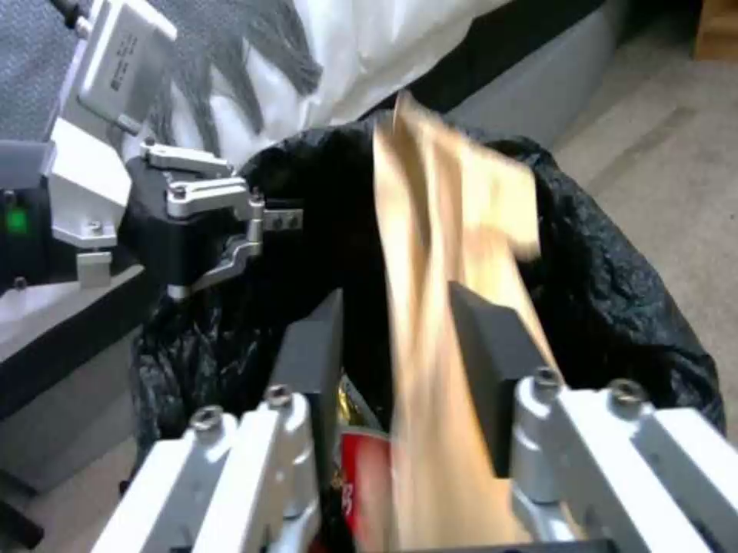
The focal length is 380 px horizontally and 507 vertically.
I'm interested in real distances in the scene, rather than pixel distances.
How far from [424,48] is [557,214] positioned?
0.473 meters

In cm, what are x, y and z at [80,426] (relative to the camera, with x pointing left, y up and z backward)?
(48.8, -19.7, -63.6)

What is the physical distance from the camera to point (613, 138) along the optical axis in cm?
87.0

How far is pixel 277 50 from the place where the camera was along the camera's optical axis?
1.615ft

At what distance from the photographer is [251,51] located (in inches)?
19.00

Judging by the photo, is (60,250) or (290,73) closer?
(60,250)

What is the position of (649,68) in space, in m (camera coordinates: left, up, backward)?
(-0.763, 0.413, -1.016)

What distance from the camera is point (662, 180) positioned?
741 mm

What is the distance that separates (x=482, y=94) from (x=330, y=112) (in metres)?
0.362

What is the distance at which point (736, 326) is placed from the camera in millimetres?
521

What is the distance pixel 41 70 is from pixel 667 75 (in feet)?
4.191

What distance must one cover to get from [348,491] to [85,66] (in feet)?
1.050

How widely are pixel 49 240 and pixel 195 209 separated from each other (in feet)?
0.198

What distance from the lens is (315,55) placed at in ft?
1.685

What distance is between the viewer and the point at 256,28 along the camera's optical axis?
47.7 centimetres

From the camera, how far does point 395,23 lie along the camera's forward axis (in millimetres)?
556

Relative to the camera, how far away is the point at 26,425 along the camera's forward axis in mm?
608

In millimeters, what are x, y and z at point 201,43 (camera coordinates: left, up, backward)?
(202, 207, -454)

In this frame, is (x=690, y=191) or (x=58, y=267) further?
(x=690, y=191)

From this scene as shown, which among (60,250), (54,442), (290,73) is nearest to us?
(60,250)

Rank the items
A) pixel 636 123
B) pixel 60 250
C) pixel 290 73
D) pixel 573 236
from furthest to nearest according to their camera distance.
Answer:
pixel 636 123 → pixel 290 73 → pixel 573 236 → pixel 60 250

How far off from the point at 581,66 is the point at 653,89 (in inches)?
8.39

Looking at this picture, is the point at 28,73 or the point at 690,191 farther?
the point at 690,191
